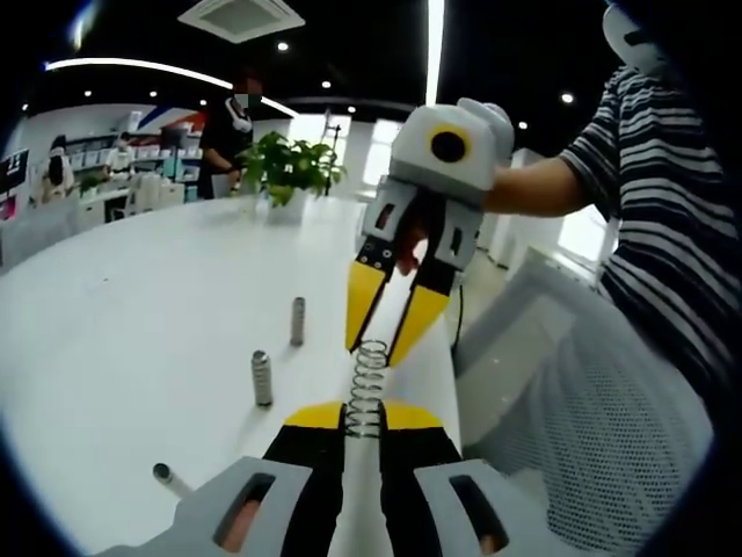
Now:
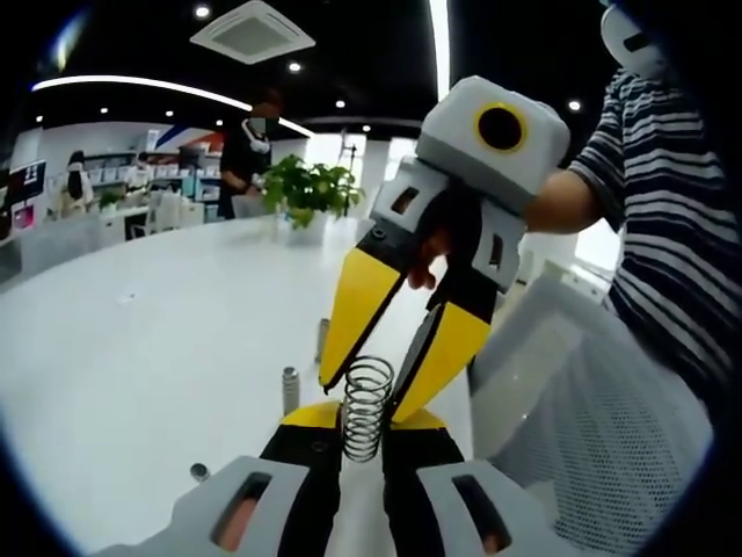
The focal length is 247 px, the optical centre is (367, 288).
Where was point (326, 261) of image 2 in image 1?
[305, 238]
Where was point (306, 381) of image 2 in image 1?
[280, 364]
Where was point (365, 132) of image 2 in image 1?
[350, 114]
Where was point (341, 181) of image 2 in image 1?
[323, 159]
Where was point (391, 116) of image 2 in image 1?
[377, 98]
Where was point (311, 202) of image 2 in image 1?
[291, 179]
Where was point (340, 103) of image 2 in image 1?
[326, 84]
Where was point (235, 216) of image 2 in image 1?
[215, 196]
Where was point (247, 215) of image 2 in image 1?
[226, 194]
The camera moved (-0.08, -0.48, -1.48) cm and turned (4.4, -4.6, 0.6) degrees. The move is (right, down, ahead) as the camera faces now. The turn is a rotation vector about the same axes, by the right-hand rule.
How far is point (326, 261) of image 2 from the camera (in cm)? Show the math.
Match in image 1: (305, 238)
Lens distortion: small
With the camera's turn undone = (305, 238) rotated by (-4.4, 4.6, -0.6) degrees = (326, 259)
Parallax in y = 259 − 261 = -2 px, too small to triangulate
Depth ≈ 69.8 cm
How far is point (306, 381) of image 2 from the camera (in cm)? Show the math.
Match in image 1: (280, 364)
Lens distortion: small
With the camera's turn undone = (280, 364) rotated by (-4.4, 4.6, -0.6) degrees = (301, 384)
Parallax in x = 301 − 306 = -5 px, too small to triangulate
Depth ≈ 25.2 cm
